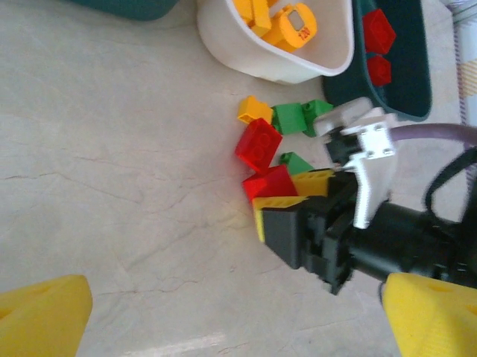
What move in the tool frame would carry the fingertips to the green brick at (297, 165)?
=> Right 66 mm / down 50 mm / forward 216 mm.
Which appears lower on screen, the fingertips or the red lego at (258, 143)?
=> The fingertips.
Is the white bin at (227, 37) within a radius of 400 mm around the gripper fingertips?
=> Yes.
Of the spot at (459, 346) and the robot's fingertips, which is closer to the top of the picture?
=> The robot's fingertips.
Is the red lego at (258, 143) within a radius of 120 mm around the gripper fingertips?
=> No.
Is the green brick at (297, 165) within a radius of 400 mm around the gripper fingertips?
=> Yes.
